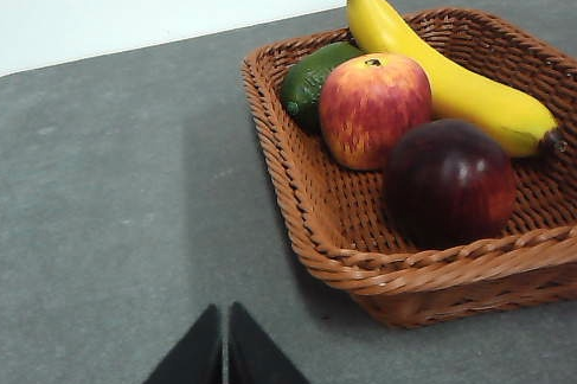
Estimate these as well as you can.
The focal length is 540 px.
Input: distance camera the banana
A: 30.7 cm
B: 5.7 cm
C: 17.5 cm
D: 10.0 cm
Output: A
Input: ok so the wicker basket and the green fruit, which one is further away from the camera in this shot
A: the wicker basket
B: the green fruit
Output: B
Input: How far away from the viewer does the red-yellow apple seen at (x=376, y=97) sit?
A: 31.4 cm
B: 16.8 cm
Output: A
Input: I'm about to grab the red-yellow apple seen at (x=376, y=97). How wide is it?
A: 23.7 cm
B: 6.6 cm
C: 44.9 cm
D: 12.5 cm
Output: B
